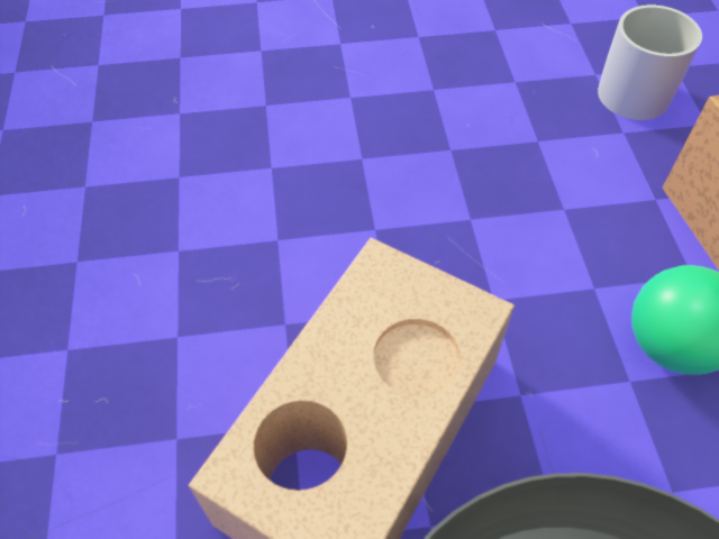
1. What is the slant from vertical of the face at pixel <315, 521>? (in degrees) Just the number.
90
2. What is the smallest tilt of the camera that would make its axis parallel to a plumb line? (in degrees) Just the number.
35
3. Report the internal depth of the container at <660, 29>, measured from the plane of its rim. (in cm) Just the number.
4
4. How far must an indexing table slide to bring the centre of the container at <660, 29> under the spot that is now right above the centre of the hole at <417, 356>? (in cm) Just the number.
22
